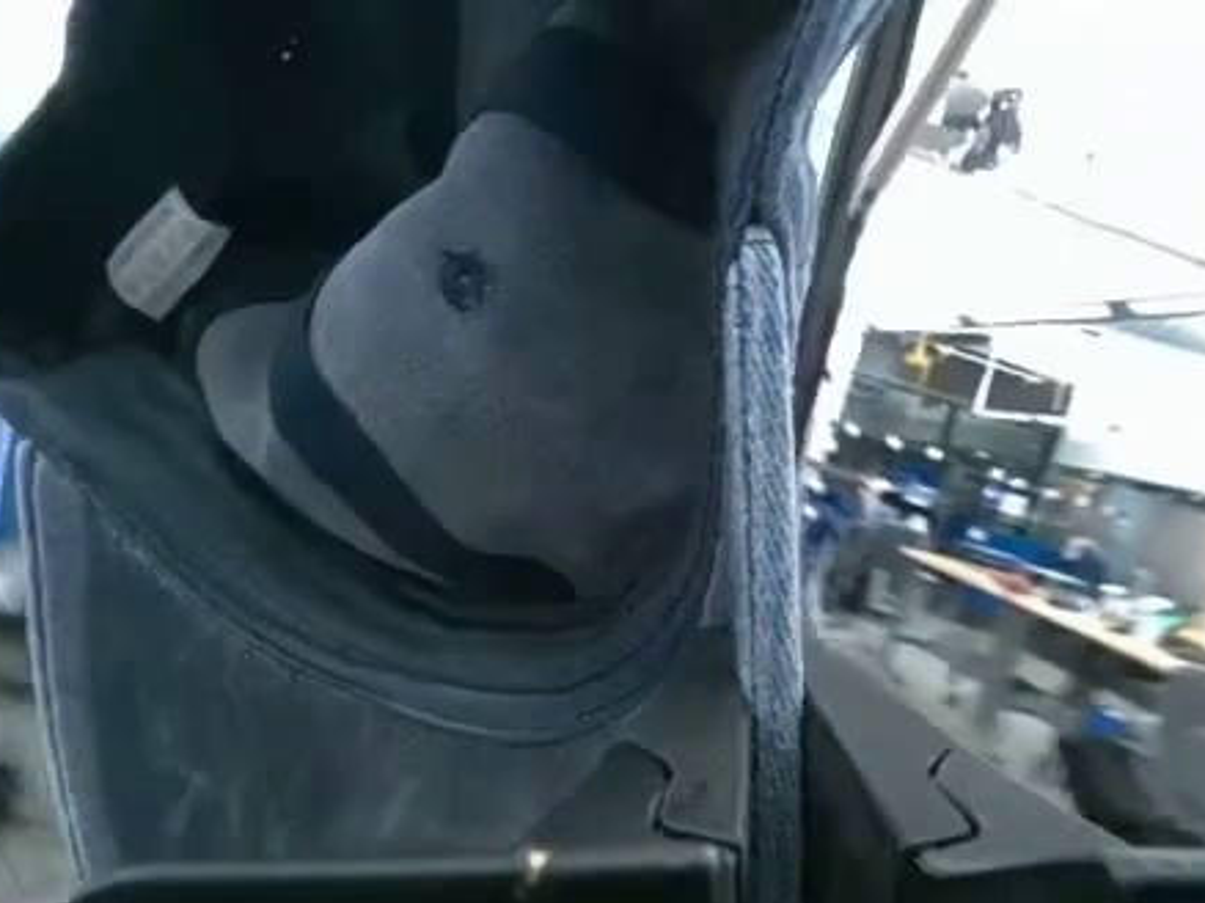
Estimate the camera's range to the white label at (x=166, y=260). 0.19m, roughly.
